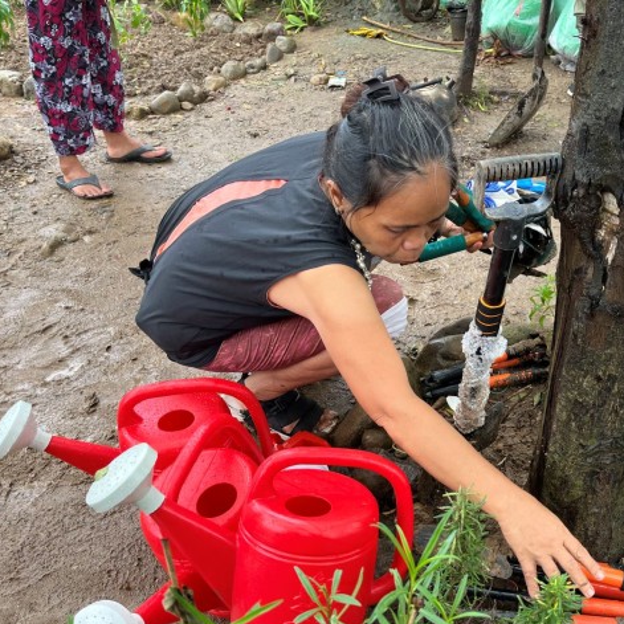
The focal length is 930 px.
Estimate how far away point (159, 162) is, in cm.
349.8
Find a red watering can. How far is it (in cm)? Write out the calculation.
Location: (264, 546)
Opposite edges: (89, 607), (412, 520)
Size in the image = √((412 - 89)² + (607 - 520)²) = 335 px
Real size ≈ 49.3 cm
Depth = focal length · real size / size in the image = 930 · 49.3 / 335 = 136.9 cm
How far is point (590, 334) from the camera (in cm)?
146.7
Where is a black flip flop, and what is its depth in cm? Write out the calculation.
Location: (139, 158)
Opposite edges: (106, 159), (170, 154)
Size in the image = √((170 - 106)² + (159 - 154)²) = 64 px
Real size ≈ 23.6 cm
Depth = focal length · real size / size in the image = 930 · 23.6 / 64 = 342.9 cm
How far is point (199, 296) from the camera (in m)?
1.742
